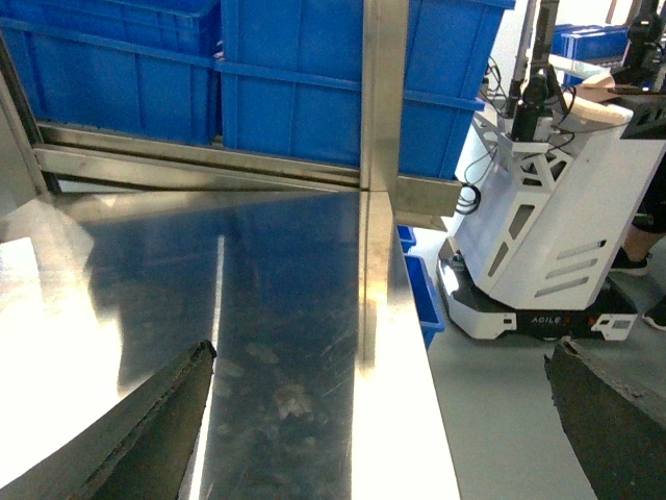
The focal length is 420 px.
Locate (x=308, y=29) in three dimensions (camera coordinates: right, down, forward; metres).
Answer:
(-0.048, -0.383, 0.691)

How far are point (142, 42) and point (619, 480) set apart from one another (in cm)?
90.7

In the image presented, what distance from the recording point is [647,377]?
1412 mm

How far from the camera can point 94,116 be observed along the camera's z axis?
0.83m

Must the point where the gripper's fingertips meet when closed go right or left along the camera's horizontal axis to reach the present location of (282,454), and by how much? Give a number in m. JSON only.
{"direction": "left", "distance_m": 0.049}

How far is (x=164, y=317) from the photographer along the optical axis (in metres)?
0.44

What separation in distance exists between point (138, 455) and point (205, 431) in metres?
0.27

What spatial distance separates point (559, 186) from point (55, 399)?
1.41m

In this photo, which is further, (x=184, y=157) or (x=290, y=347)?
(x=184, y=157)

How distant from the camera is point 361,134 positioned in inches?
27.47

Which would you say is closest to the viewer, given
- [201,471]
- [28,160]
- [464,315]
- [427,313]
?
[201,471]

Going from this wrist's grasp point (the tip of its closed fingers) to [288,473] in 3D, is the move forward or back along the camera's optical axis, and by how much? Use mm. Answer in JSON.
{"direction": "forward", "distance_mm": 192}

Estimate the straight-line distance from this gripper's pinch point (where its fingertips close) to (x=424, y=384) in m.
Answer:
0.28

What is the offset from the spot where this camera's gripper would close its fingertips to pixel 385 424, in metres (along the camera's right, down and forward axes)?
(0.029, 0.107, 0.227)

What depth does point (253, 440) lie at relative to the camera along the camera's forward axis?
0.32 metres

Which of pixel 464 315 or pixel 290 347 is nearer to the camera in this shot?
pixel 290 347

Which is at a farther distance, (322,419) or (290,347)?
(290,347)

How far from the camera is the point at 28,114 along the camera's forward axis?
0.71 metres

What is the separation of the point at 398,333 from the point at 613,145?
1.19 m

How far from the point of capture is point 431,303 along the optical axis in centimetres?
112.7

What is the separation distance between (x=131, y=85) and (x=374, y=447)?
2.605 ft

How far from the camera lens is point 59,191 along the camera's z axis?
776mm

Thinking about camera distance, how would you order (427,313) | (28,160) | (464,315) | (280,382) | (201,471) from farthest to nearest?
(464,315) > (427,313) > (28,160) > (280,382) > (201,471)

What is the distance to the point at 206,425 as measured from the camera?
0.33 meters

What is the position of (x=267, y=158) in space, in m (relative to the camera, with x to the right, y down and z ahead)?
(-0.128, -0.185, 0.768)

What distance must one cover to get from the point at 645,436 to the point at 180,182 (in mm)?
778

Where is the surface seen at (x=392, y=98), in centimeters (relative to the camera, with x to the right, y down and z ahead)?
(8.7, -25.6, 66.1)
